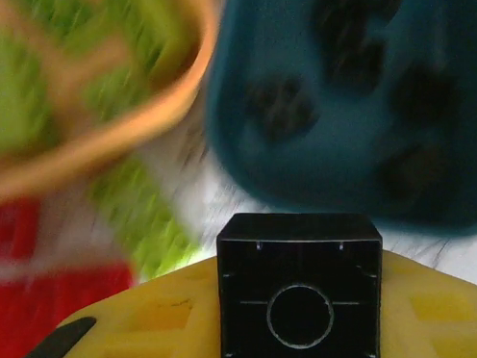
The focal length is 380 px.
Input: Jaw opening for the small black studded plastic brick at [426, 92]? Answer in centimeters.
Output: 4.1 cm
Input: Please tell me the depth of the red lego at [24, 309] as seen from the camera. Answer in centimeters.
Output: 17.5 cm
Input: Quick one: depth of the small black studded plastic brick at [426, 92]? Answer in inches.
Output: 9.6 in
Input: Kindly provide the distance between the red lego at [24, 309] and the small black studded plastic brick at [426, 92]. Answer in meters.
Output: 0.249 m
